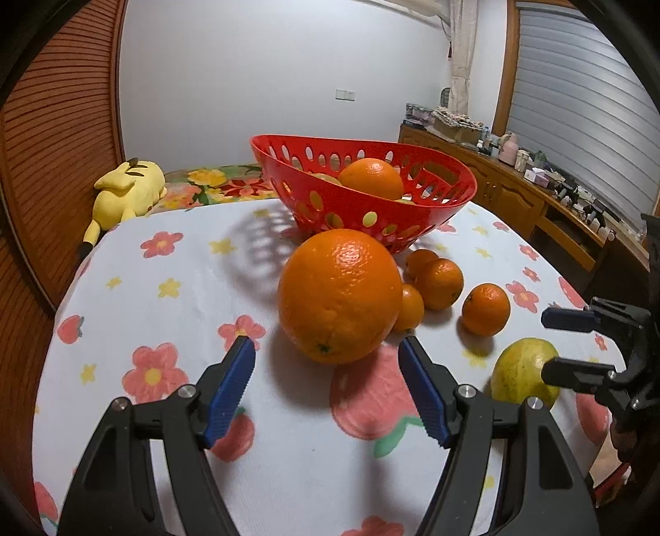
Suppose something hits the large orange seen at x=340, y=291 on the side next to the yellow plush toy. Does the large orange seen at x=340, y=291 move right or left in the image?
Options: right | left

right

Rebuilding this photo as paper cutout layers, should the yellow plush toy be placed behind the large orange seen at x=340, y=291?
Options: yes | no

yes

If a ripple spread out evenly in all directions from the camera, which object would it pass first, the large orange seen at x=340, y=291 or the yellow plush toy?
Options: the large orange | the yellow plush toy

the large orange

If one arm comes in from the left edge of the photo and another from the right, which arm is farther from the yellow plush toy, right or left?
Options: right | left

right

